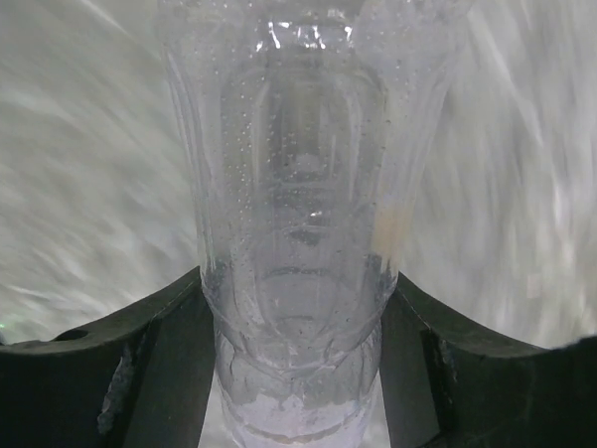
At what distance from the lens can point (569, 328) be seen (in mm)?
208

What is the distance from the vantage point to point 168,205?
0.545 ft

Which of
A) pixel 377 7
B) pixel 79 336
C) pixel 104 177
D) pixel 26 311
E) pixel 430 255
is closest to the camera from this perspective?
pixel 79 336

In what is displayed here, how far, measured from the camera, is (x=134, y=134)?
14.9cm

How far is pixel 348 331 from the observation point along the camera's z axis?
111 mm

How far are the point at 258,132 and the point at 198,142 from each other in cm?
2.4

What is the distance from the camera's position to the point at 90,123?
0.481ft

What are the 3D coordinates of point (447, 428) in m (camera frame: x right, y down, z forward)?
(0.026, 0.035, 0.066)

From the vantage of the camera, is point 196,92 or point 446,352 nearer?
point 446,352

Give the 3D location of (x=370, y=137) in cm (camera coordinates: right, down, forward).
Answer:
(2.4, -2.8, 12.7)

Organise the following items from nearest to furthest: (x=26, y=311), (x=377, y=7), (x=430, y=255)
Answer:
(x=377, y=7)
(x=430, y=255)
(x=26, y=311)

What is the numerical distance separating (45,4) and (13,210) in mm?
87

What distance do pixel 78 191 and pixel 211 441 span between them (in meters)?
0.198

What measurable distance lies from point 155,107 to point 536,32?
0.136 metres

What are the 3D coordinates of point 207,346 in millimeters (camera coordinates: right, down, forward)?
(-28, 37, 120)

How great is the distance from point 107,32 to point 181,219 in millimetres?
75

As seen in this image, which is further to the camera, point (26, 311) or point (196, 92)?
point (26, 311)

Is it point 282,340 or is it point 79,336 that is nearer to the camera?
point 79,336

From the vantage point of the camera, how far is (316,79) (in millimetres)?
115

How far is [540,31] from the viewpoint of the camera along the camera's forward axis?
12.7 cm

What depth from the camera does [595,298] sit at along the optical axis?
195mm

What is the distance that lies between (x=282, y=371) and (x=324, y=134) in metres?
0.072

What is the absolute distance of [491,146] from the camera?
0.150 metres
